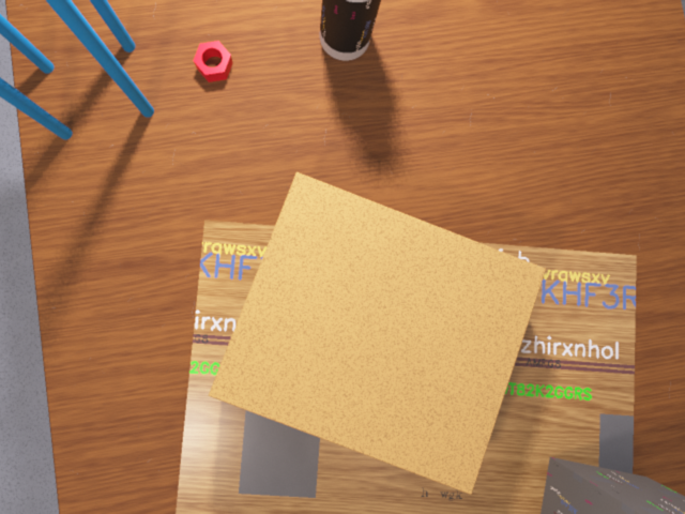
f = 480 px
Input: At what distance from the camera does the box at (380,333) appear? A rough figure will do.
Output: 39 cm
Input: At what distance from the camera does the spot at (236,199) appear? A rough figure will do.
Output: 47 cm
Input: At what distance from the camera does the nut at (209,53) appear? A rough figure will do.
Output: 47 cm
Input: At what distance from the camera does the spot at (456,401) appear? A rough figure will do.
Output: 39 cm
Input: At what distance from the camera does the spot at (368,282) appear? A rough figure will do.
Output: 40 cm
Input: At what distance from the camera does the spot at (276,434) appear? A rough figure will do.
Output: 46 cm
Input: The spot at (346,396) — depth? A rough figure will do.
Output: 39 cm
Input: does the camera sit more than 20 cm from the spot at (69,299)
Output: yes
